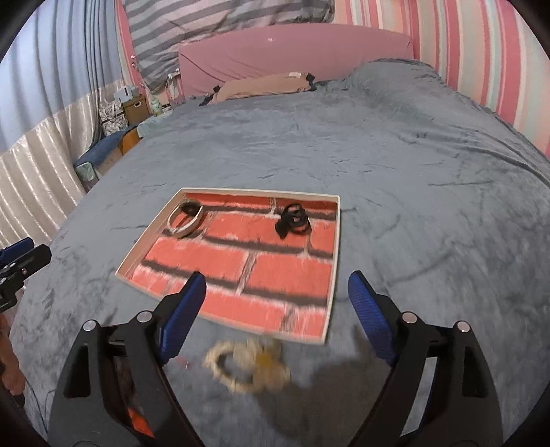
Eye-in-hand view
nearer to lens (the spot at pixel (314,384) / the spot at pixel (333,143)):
the spot at pixel (314,384)
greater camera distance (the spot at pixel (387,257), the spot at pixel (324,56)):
the spot at pixel (324,56)
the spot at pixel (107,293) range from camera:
28 cm
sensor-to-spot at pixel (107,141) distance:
132 cm
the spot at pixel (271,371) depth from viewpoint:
18 cm
